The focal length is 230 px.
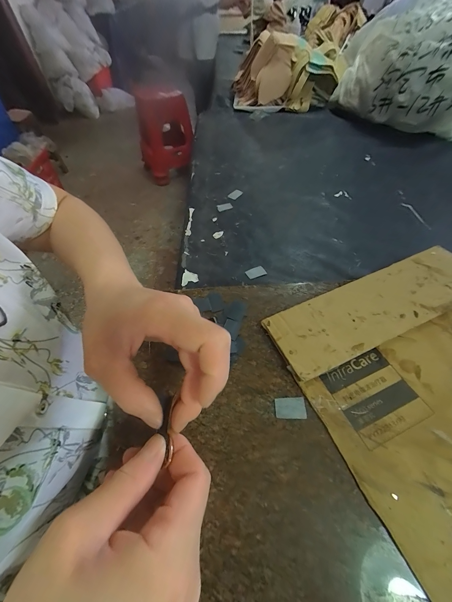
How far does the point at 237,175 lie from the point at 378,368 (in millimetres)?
471

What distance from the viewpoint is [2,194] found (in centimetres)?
20.7

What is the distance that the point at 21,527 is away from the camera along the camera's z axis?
0.163 m

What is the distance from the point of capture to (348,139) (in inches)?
24.60

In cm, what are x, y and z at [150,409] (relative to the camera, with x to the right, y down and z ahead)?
(-4.8, 6.9, 14.8)

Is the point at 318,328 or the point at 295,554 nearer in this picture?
the point at 295,554

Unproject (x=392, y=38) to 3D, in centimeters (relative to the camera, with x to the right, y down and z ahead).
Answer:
(41.3, -65.2, 57.8)

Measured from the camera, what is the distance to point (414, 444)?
20.4 cm

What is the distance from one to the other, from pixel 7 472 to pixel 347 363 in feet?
0.966

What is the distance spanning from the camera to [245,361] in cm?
26.3

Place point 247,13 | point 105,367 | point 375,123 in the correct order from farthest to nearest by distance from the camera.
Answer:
point 247,13 → point 375,123 → point 105,367

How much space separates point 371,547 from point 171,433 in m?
0.175

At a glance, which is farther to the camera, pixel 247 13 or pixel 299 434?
pixel 247 13

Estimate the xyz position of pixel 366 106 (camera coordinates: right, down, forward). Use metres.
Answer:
(0.387, -0.536, 0.641)

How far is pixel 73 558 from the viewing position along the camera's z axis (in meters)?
0.096

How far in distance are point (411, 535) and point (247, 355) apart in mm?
185

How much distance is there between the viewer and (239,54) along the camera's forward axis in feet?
4.446

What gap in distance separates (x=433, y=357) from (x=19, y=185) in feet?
1.480

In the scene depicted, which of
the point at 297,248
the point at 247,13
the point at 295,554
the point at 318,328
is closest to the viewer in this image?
the point at 295,554

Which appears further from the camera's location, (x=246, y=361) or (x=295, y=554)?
(x=246, y=361)

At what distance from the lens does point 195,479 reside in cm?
12.7

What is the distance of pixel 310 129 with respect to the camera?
2.124ft

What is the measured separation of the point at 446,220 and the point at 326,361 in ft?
1.355
